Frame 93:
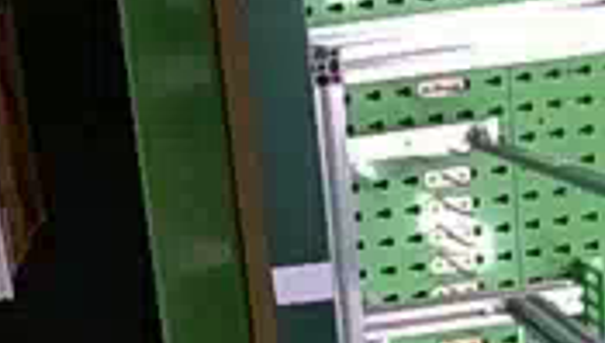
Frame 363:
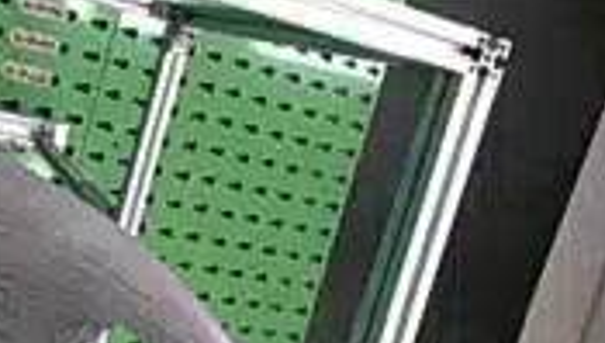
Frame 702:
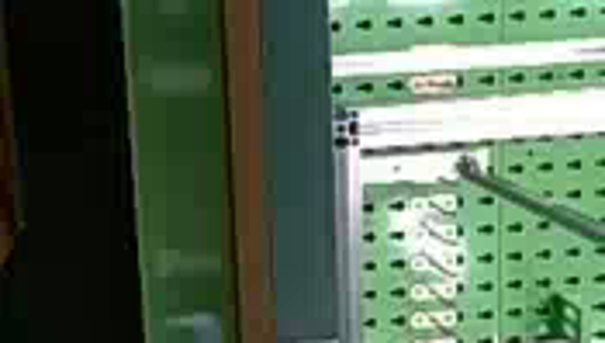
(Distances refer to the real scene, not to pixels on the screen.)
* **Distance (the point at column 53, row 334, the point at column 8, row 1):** 0.6 m
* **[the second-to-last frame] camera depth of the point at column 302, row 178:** 1.3 m
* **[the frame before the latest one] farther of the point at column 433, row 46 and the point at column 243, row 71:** the point at column 243, row 71
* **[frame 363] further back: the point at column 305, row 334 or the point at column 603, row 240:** the point at column 603, row 240
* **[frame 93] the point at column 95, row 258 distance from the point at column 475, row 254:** 0.7 m
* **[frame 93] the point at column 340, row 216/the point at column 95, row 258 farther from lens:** the point at column 95, row 258
